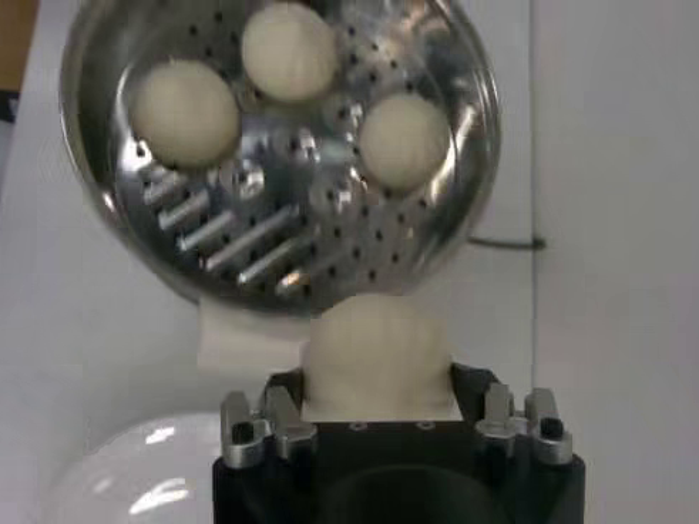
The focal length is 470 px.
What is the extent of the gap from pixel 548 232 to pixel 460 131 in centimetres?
24.1

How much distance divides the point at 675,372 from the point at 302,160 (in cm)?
33.2

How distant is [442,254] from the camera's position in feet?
1.06

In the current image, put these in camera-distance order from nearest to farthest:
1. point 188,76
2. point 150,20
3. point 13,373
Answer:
point 188,76 < point 150,20 < point 13,373

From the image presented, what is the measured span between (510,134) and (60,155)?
0.52 meters

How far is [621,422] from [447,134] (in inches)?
11.22

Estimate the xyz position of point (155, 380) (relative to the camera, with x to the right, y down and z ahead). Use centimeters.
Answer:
(-19.4, 12.0, 47.2)

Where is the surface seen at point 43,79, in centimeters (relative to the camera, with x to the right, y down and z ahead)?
(-33.1, -19.8, 51.4)

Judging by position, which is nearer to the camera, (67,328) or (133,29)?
(133,29)

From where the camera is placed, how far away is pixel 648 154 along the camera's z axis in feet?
1.32

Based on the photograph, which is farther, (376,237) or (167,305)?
(167,305)

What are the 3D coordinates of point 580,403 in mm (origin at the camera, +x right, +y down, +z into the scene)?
(226, 138, 449)

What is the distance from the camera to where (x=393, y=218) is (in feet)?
1.30

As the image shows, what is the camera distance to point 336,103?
0.40 meters

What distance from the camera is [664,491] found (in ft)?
1.11

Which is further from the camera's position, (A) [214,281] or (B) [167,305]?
(B) [167,305]

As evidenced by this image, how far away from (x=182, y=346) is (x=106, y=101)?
0.24 m

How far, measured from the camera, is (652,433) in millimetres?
356

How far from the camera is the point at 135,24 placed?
35.9 cm

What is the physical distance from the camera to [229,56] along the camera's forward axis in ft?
1.30

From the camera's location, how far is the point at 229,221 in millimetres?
372

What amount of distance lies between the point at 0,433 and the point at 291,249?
13.26 inches

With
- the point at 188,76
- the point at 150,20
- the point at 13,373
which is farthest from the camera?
the point at 13,373
